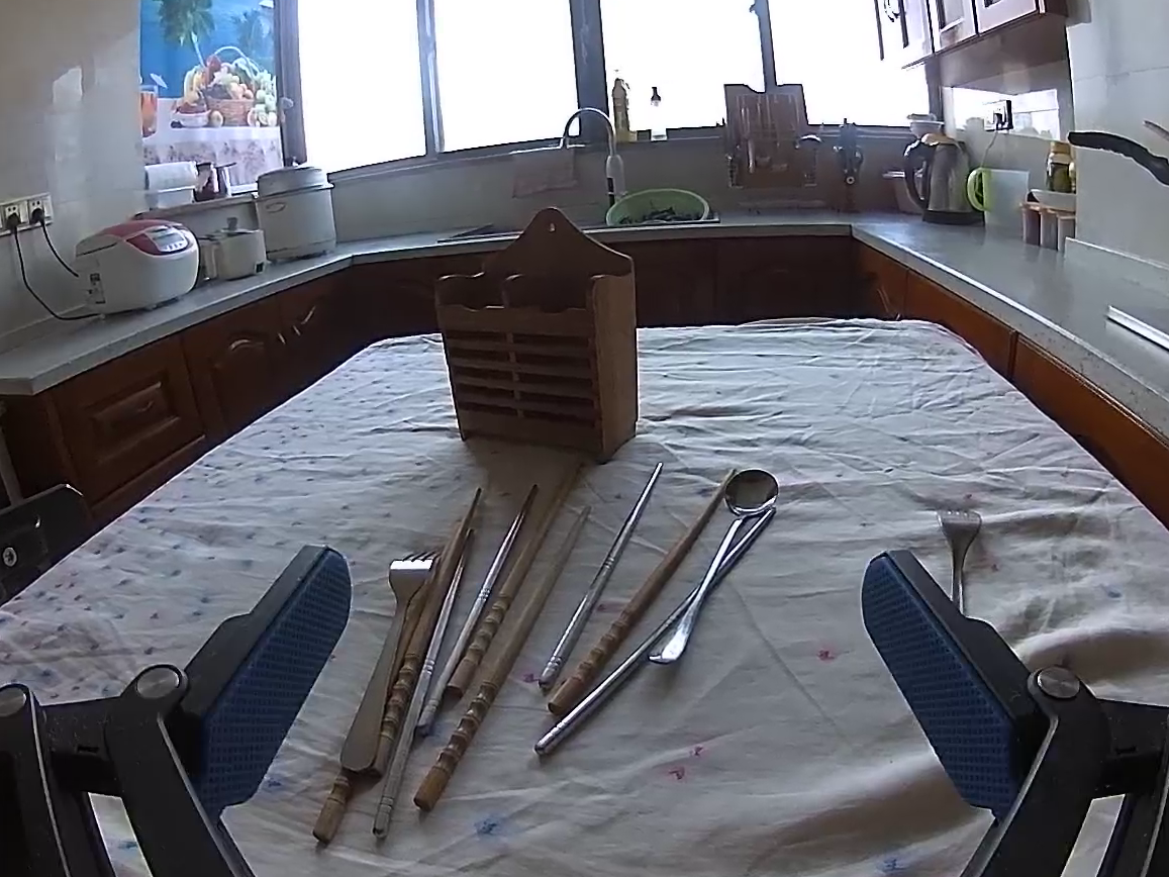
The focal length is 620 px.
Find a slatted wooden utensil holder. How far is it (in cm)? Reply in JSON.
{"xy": [541, 327], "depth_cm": 45.7}
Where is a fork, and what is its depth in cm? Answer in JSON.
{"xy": [962, 523], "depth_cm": 31.4}
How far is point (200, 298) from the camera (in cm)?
126.7
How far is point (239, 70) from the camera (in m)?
1.997
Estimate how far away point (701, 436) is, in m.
0.496
